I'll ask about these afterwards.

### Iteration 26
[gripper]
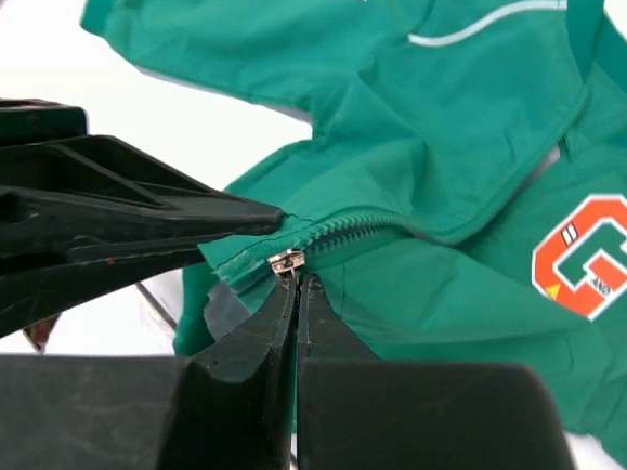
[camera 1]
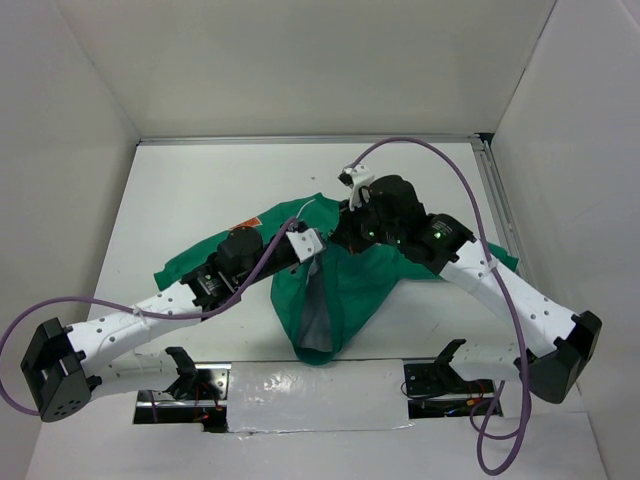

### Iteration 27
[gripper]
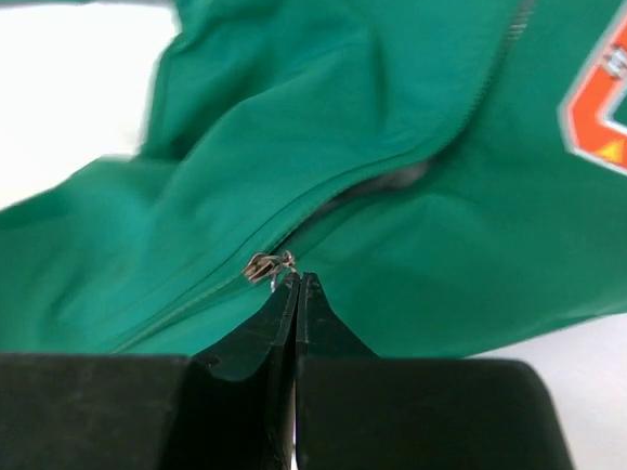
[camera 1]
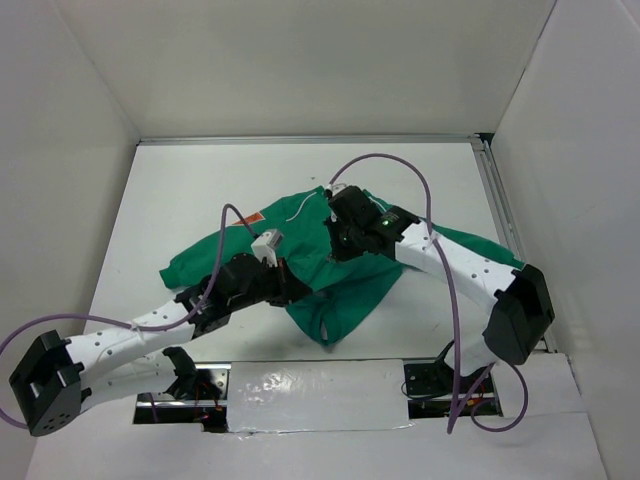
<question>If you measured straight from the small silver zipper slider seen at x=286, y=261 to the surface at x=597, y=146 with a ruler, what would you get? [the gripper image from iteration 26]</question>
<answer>Close to 0.324 metres.</answer>
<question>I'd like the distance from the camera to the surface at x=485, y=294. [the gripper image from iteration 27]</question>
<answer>That's 0.250 metres.</answer>
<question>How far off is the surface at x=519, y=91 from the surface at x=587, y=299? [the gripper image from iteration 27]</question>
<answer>They're about 0.128 metres apart.</answer>
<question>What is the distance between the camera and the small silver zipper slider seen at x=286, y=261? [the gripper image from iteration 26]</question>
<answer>Somewhere near 0.146 metres.</answer>
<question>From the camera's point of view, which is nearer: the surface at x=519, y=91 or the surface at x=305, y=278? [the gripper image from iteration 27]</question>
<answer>The surface at x=305, y=278 is closer to the camera.</answer>
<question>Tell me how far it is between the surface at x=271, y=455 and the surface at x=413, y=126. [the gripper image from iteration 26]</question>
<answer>That's roughly 0.342 metres.</answer>
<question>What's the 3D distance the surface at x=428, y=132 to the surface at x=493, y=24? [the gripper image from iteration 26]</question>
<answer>About 0.106 metres apart.</answer>
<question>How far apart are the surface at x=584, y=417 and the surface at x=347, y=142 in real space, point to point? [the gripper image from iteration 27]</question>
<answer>Straight line: 0.254 metres.</answer>
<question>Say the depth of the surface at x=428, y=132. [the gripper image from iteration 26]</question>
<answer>It's about 0.371 metres away.</answer>
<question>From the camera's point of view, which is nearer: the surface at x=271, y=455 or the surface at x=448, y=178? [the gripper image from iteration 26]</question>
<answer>The surface at x=271, y=455 is closest.</answer>
